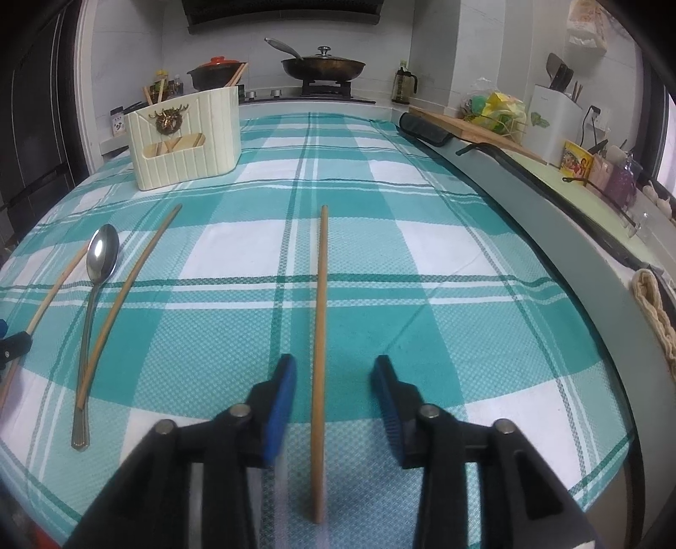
Looking through the camera, the surface at 257,207 is about 23.6 cm away.
When the surface at 432,195 and the surface at 374,169 are compared by camera distance, the farther is the surface at 374,169.
Measured from the camera, the surface at 170,311 is 14.4 cm away.
